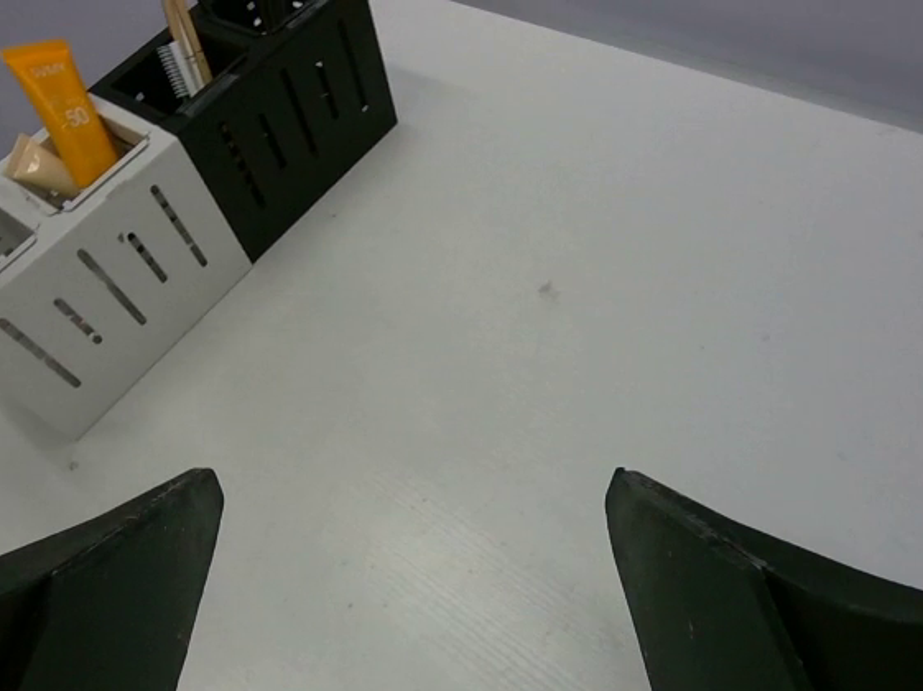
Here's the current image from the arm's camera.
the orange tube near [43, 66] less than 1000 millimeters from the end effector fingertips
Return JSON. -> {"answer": true}
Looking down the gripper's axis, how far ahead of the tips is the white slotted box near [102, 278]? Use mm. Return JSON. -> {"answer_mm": 247}
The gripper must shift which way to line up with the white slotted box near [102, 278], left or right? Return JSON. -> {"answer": "left"}
